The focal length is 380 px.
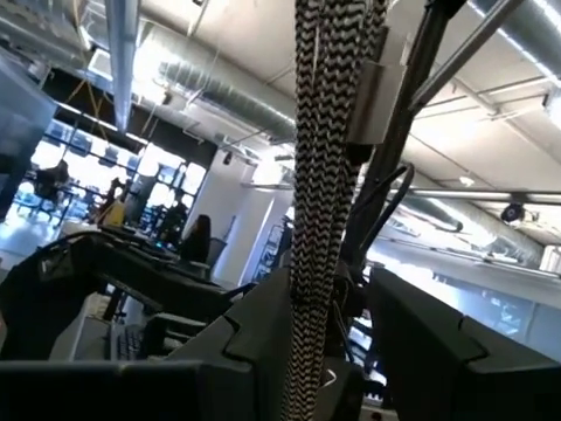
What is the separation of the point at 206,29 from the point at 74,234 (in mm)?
4244

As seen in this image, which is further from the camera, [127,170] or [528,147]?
[127,170]

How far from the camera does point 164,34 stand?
14.022ft

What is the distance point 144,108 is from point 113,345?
5129 millimetres

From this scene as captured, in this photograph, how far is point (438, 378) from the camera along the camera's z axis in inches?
2.53

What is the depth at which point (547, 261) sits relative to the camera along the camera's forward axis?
5098 millimetres

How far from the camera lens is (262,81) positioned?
4.548m

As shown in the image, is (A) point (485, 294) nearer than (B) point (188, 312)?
No

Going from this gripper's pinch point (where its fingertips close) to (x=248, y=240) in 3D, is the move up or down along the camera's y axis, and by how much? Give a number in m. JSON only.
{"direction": "down", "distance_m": 0.419}

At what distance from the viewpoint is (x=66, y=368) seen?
0.036 meters

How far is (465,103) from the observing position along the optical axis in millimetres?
3539

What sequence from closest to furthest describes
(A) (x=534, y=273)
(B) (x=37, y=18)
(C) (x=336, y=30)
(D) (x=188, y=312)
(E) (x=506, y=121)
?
(C) (x=336, y=30)
(D) (x=188, y=312)
(E) (x=506, y=121)
(B) (x=37, y=18)
(A) (x=534, y=273)

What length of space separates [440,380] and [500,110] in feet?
13.255

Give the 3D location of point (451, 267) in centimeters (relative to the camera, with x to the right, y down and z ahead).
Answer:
(244.3, 80.9, 530.0)

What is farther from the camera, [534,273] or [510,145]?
[534,273]

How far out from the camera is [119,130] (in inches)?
216.06

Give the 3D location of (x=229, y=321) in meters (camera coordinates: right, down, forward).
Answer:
(-0.010, 0.021, 0.073)

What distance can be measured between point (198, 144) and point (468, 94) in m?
3.787

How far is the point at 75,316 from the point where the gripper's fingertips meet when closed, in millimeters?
457

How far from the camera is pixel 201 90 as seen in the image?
4.534 metres

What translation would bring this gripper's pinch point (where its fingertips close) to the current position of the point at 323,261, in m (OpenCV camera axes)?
(-0.003, -0.007, -0.014)

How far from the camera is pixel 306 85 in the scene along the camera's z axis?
80mm

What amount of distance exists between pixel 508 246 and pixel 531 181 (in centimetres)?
127.2

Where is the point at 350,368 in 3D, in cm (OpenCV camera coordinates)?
(4.0, 9.2, 21.8)

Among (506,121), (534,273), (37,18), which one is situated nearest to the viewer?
(506,121)

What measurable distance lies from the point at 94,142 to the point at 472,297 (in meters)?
5.739

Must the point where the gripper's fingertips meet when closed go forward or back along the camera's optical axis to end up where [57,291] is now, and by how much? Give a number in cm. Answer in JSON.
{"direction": "forward", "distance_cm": 32.1}
